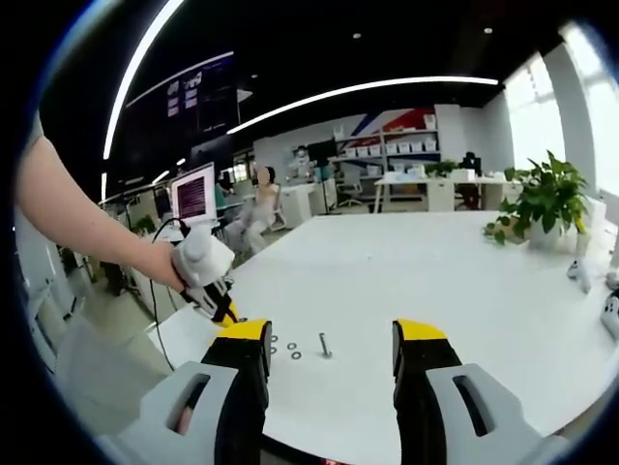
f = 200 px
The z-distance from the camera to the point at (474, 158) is 2.71 meters.
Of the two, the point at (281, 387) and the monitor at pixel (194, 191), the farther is the monitor at pixel (194, 191).
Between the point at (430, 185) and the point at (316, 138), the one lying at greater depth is the point at (316, 138).
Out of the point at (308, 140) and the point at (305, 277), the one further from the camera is the point at (308, 140).
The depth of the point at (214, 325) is 0.42 meters.
